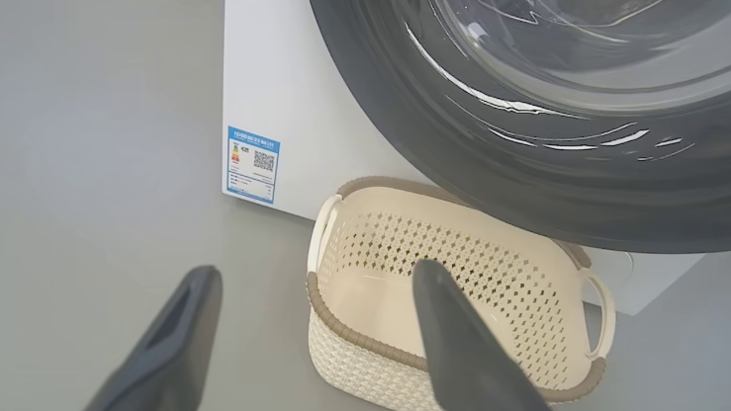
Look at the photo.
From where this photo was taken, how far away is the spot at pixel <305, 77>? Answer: approximately 480 mm
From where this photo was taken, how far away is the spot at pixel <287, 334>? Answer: approximately 529 mm
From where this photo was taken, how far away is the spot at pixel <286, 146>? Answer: approximately 547 mm
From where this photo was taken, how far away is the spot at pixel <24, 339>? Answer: approximately 456 mm
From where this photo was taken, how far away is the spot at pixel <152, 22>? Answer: approximately 902 mm
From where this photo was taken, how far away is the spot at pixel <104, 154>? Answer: approximately 644 mm
